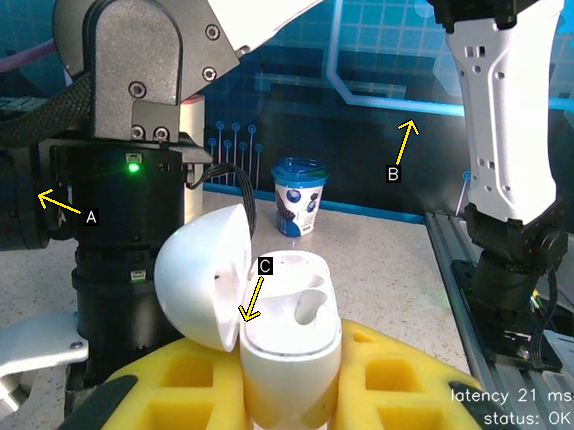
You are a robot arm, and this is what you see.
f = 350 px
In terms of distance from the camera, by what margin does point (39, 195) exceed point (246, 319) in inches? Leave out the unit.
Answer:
3.4
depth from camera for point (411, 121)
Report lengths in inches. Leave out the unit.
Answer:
26.1
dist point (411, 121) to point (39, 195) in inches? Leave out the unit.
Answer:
25.2
